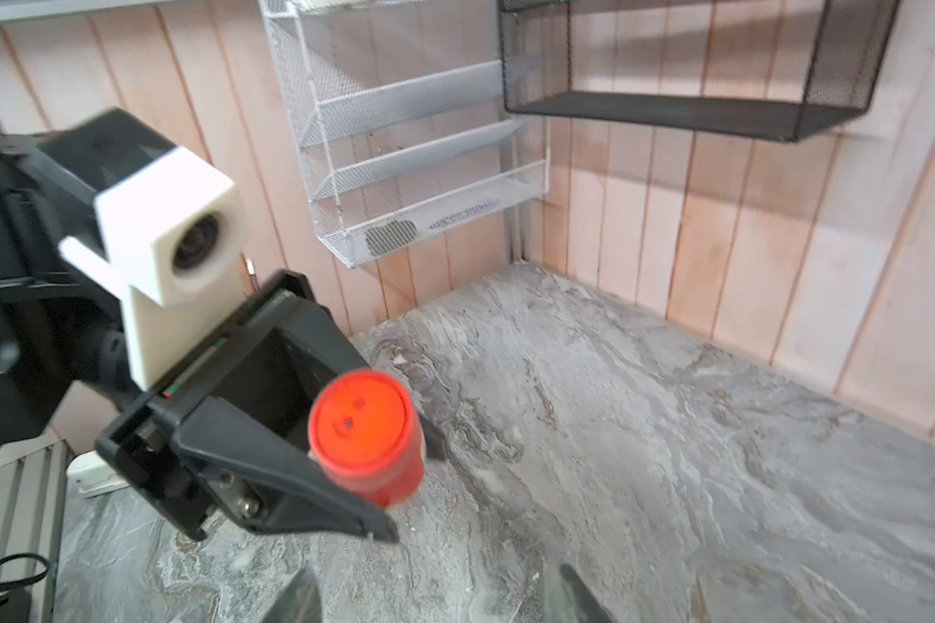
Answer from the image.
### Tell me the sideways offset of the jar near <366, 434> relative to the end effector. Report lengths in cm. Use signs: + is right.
-2.2

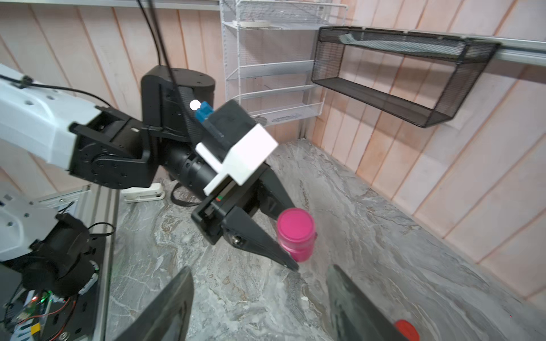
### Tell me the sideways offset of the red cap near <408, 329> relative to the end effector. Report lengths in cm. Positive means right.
23.3

